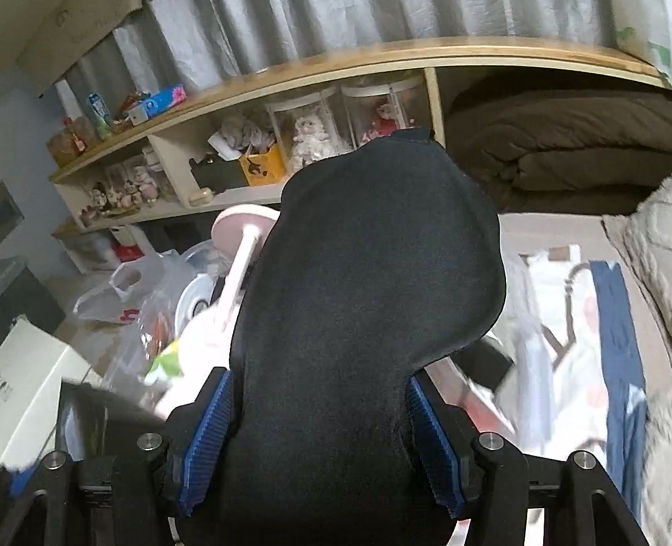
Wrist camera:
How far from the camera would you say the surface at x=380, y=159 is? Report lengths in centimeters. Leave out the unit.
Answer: 15.0
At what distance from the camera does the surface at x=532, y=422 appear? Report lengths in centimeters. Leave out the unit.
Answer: 17.8
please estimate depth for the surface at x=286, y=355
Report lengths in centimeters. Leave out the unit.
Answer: 10.7
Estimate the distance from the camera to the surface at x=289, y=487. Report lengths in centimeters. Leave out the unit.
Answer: 8.8
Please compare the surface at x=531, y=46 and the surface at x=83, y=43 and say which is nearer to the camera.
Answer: surface at x=531, y=46
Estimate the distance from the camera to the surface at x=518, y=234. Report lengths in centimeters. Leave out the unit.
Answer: 55.6
